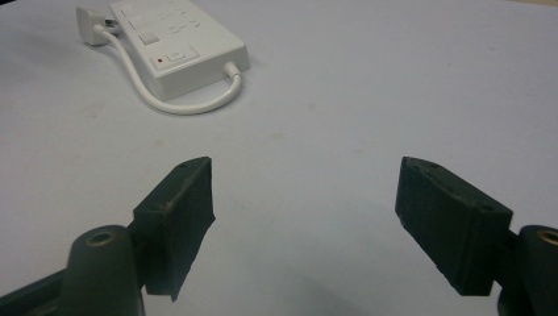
(1) whether the strip at (178, 45) is farther from the viewer than the surface at (125, 241)
(Y/N)
Solution: Y.
(2) whether the surface at (436, 253) is farther from the viewer than the surface at (403, 138)
(Y/N)
Solution: N.
(3) whether the surface at (98, 225) is farther from the viewer than the surface at (434, 96)
(Y/N)
Solution: N.
(4) From this vantage point, how far off is the surface at (467, 82)?
Solution: 22.8cm.
(5) I want to know how far the surface at (125, 241) is from the strip at (178, 45).
Solution: 24.8cm.
